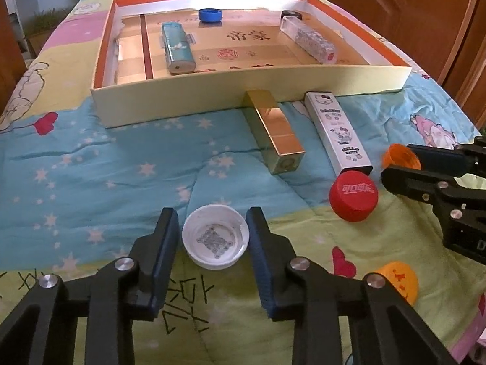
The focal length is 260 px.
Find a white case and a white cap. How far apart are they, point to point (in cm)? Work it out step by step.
White case: pixel (342, 145), depth ≈ 15.5 cm
White cap: pixel (214, 231), depth ≈ 11.7 cm
Gap across the image ≈ 9.4 cm
Depth gap = 15.5 - 11.7 = 3.8 cm
Straight-line distance = sqrt(gap across the image^2 + depth gap^2) = sqrt(9.4^2 + 3.8^2) = 10.1 cm
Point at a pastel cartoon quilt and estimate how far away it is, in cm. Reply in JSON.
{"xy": [65, 192], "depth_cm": 13.1}
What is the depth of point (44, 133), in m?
0.161
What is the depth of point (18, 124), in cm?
16.5
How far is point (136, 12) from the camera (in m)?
0.309
